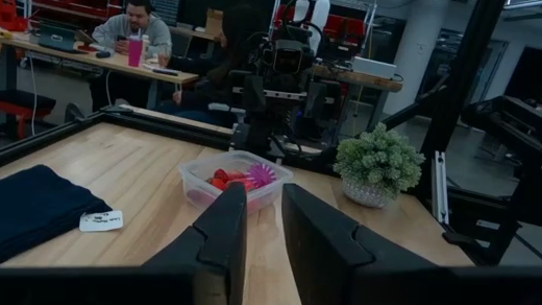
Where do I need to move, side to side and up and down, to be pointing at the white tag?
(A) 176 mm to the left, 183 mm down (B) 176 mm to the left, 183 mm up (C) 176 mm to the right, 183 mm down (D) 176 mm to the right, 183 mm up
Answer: A
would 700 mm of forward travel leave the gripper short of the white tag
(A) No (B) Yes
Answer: A
